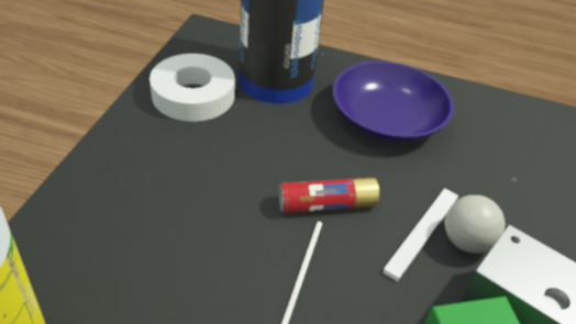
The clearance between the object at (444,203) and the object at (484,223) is 0.8 centimeters.
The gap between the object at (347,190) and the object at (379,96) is 4.3 centimeters.
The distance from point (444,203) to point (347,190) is 7.8 centimeters.
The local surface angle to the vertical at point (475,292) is 0 degrees.
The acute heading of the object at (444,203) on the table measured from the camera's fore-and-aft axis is 32 degrees.
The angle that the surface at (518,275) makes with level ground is 0 degrees.
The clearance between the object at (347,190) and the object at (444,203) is 3.2 centimeters.
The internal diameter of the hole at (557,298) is 1.6 centimeters.
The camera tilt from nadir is 46 degrees.
